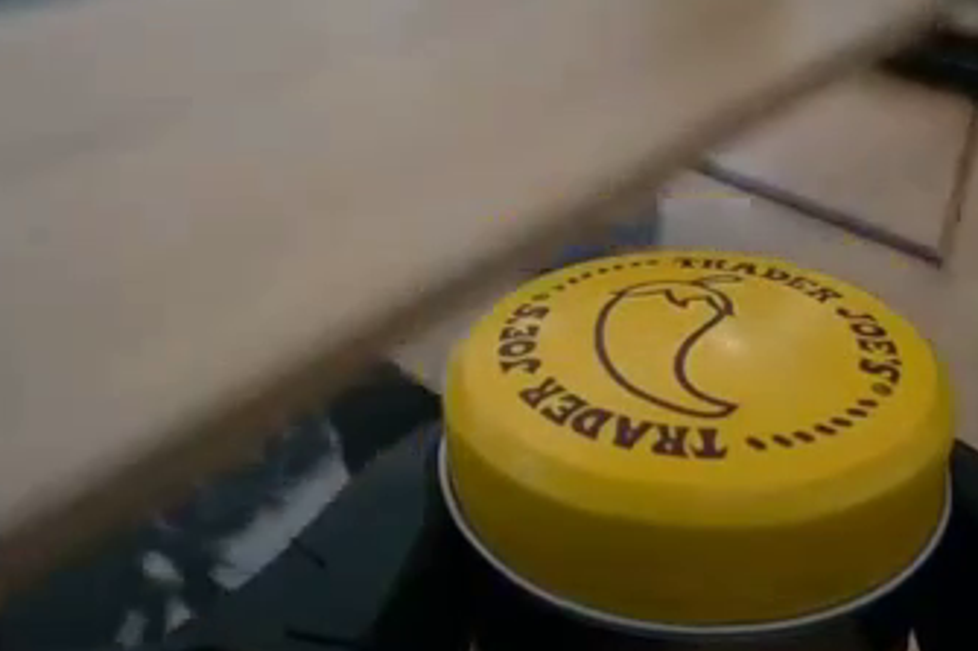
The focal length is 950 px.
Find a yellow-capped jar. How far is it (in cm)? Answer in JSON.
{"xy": [705, 410], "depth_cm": 7.8}
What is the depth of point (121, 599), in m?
0.261
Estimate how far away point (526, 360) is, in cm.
8.4
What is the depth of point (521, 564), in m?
0.075
